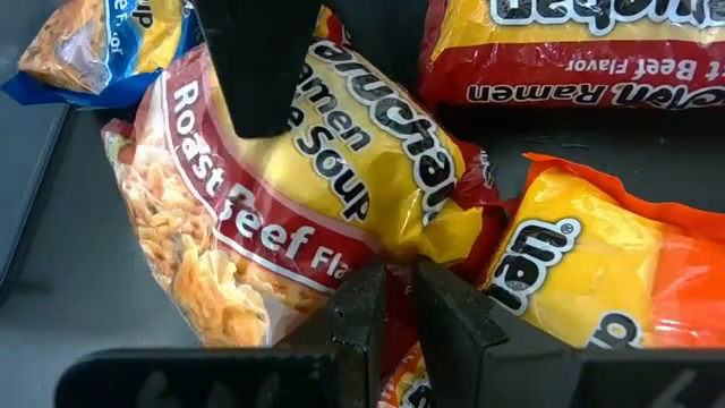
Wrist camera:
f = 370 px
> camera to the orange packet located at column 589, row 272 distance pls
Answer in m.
0.091 meters
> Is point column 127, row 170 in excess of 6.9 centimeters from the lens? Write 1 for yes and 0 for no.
1
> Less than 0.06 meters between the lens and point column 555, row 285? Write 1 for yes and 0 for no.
0
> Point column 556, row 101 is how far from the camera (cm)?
11.0 centimeters
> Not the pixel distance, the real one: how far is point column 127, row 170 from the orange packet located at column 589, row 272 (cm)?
13.0 centimeters
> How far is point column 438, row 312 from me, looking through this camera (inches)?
3.1 inches
